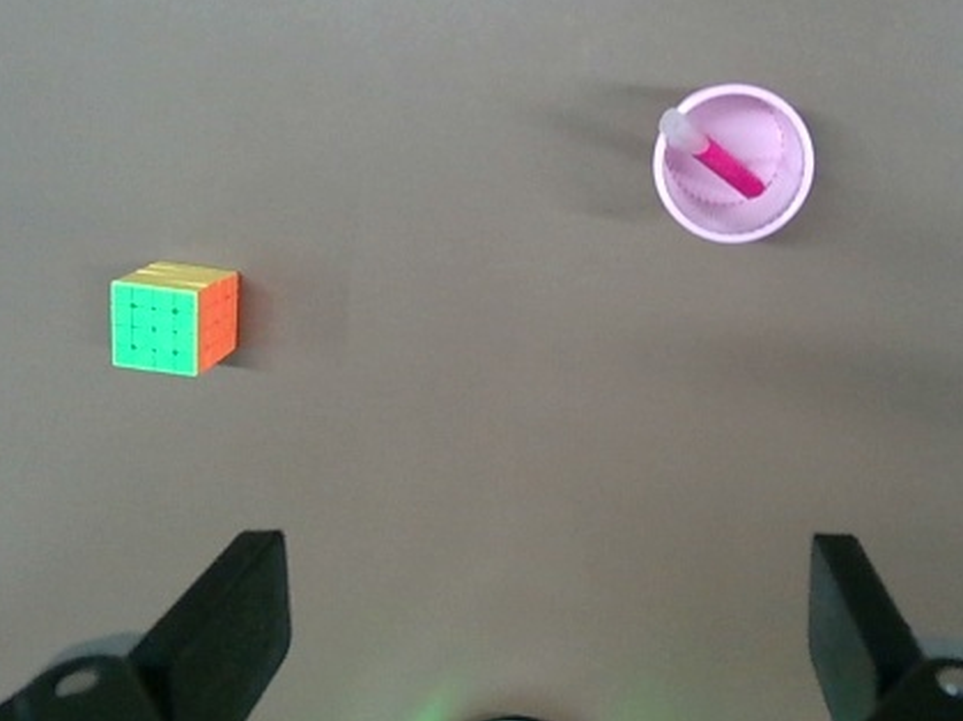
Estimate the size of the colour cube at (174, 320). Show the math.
Actual size ≈ 7.9 cm
Endpoints: (174, 262), (174, 373)
Size in the image = 373 - 262 = 111 px
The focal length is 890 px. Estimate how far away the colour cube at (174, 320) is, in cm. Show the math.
Distance from the camera = focal length * actual size / size in the image = 890 * 7.9 / 111 = 63.3 cm
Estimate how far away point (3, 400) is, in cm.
67.1
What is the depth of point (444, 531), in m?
0.672
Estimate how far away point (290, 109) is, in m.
0.611
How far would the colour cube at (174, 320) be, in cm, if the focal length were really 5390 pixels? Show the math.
Distance from the camera = focal length * actual size / size in the image = 5390 * 7.9 / 111 = 383.6 cm
